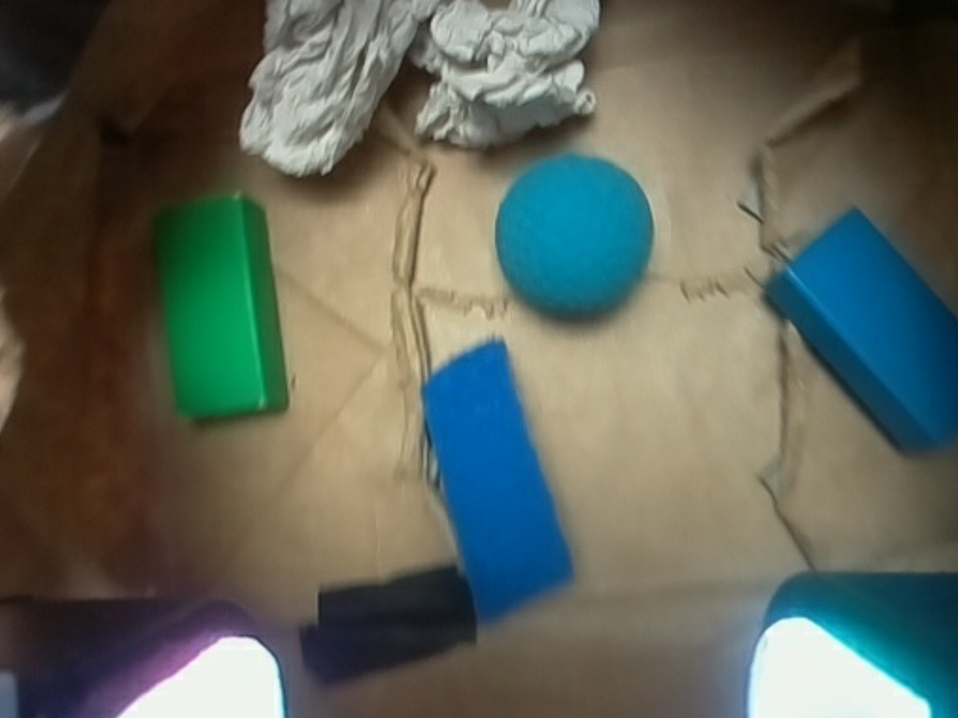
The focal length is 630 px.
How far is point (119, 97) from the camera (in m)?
0.17
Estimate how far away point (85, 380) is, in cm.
18.9
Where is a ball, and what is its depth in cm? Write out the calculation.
Pixel: (571, 235)
Endpoints: (574, 153), (574, 316)
Span in the image = 316 - 153 = 163 px
Actual span ≈ 4.1 cm
Depth = focal length · actual span / span in the image = 630 · 4.1 / 163 = 15.8 cm
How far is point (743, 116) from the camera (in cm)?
17.5
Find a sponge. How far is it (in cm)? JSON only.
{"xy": [497, 478], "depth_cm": 16.3}
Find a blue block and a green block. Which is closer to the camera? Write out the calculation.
Blue block: at (881, 327), depth ≈ 15.7 cm
Green block: at (220, 305), depth ≈ 18.1 cm
Compare the depths: 15.7 < 18.1
Closer: blue block
